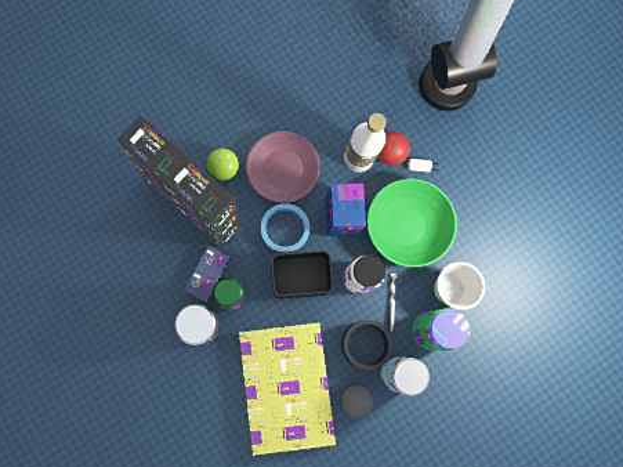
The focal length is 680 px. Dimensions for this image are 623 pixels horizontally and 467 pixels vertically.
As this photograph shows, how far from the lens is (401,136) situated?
4.430 feet

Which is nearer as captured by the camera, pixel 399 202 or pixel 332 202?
pixel 332 202

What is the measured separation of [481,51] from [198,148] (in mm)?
569

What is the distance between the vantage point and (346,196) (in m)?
1.255

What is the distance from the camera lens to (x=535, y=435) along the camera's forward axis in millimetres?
1334

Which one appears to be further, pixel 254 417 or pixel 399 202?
pixel 399 202

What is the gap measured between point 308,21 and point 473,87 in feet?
1.199

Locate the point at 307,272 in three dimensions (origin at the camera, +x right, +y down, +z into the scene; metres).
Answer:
(-0.009, 0.077, 1.348)

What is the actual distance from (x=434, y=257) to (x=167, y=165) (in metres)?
0.549

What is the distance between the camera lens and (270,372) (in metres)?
1.289

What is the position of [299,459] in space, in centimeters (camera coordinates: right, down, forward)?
(-2.4, 42.5, 129.6)

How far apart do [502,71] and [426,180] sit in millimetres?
286

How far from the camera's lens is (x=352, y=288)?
1294mm

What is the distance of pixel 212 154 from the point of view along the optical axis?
4.354 feet

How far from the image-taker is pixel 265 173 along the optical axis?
1.372 metres

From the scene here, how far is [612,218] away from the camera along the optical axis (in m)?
1.411
